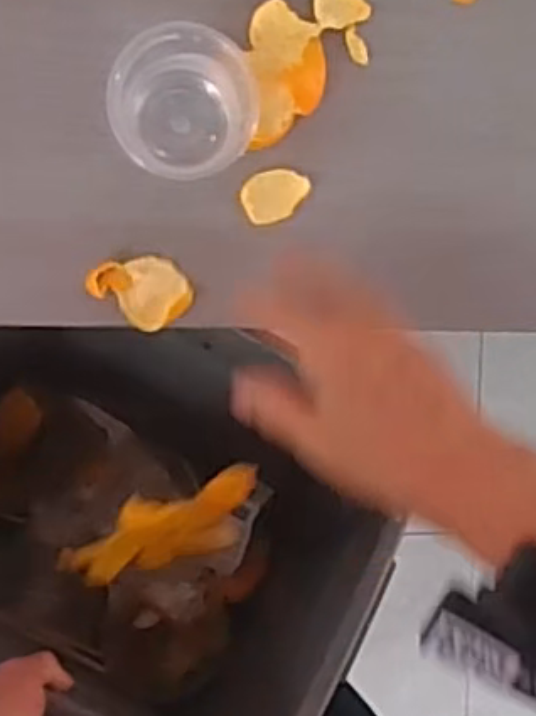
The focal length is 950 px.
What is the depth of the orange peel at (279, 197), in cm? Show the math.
Opposite edges: (238, 195), (310, 194)
Real size ~ 4.2 cm
Apparent size = sqrt((310 - 238)**2 + (195 - 194)**2) = 72 px
Depth = focal length * real size / apparent size = 950 * 4.2 / 72 = 55.4 cm
